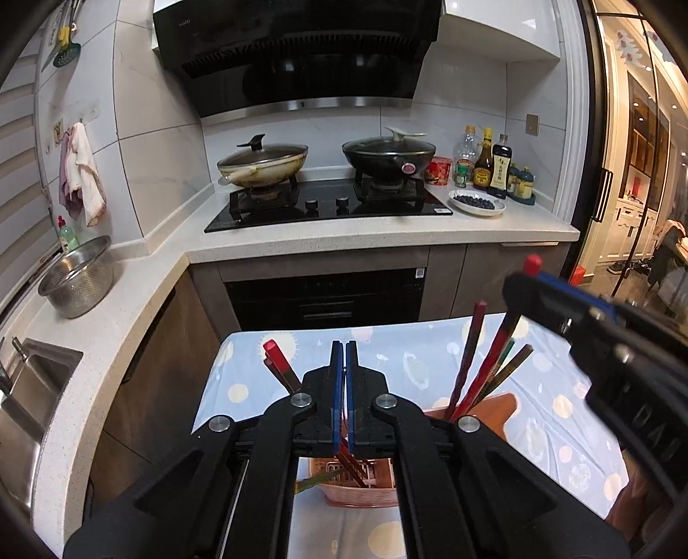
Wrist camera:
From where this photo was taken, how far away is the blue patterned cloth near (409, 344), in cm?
41.8
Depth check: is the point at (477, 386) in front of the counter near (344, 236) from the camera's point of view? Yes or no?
yes
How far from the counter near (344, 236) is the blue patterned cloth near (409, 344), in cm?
33.0
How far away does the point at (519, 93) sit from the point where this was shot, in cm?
79.6
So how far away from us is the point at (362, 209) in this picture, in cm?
76.9
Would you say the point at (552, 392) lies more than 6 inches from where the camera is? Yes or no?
yes
